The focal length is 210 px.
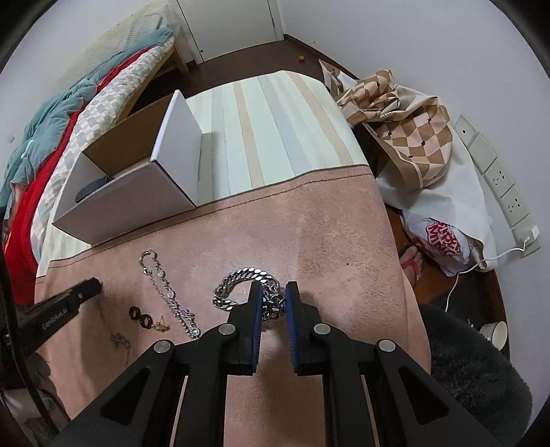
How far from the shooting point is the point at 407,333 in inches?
4.68

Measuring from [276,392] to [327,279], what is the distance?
0.090 m

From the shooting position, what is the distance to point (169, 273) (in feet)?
0.551

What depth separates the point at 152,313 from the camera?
156mm

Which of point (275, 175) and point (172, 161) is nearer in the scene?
point (172, 161)

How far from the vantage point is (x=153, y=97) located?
138.5 cm

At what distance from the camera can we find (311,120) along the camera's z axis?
0.694 ft

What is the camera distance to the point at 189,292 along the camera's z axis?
0.158 meters

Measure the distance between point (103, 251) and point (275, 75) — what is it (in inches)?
13.56

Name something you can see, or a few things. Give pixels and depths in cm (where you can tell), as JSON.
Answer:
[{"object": "thin crystal bracelet", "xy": [165, 289]}, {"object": "chunky silver curb-link bracelet", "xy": [241, 280]}, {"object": "striped cloth", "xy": [275, 131], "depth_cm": 21.4}, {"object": "cup", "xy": [495, 334]}, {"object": "sandal", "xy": [413, 265], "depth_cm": 47.4}, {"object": "small gold earring", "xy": [160, 327], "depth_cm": 14.9}]

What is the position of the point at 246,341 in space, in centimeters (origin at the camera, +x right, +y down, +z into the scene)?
(-1.1, 4.3, 7.5)

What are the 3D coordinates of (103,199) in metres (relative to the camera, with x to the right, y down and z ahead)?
(-0.151, -0.030, 0.143)

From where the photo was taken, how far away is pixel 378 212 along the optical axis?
15.9cm

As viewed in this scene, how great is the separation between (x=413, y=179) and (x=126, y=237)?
564 millimetres

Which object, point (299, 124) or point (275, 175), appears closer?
point (275, 175)

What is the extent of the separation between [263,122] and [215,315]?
0.685ft

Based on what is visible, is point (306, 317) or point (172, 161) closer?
point (306, 317)

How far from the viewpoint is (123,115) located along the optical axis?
1.874 feet
